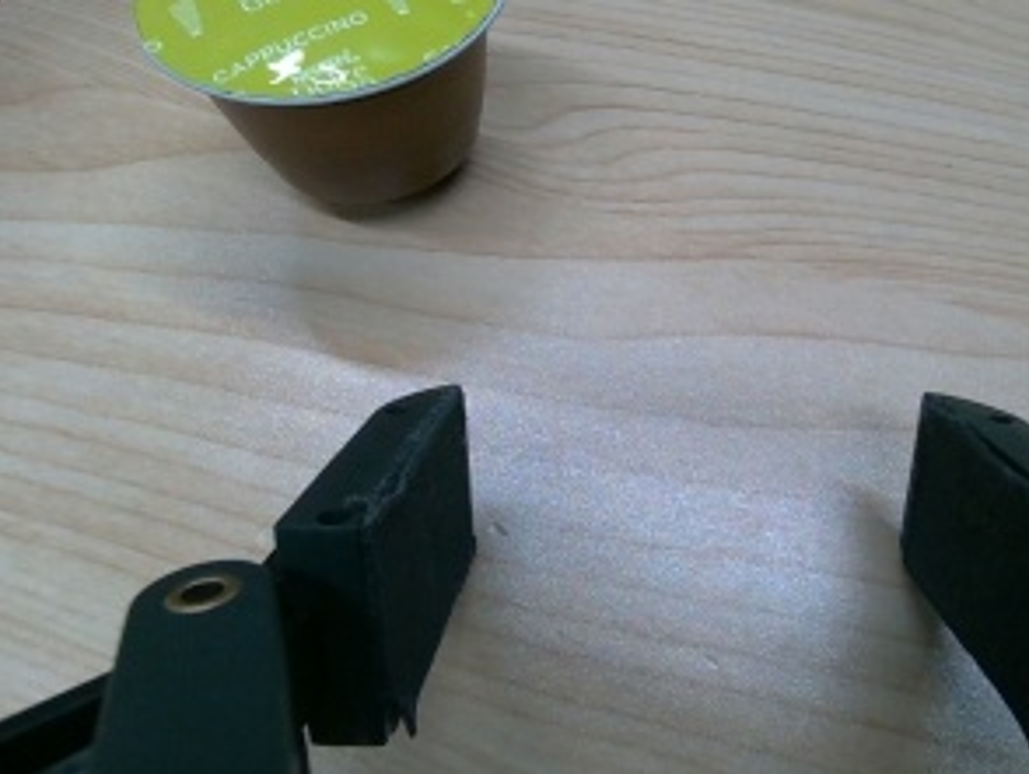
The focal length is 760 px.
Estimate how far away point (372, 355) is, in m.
0.122
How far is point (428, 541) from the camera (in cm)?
7.5
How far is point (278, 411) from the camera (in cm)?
11.6
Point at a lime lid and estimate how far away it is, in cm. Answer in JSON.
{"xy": [257, 50], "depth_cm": 10.2}
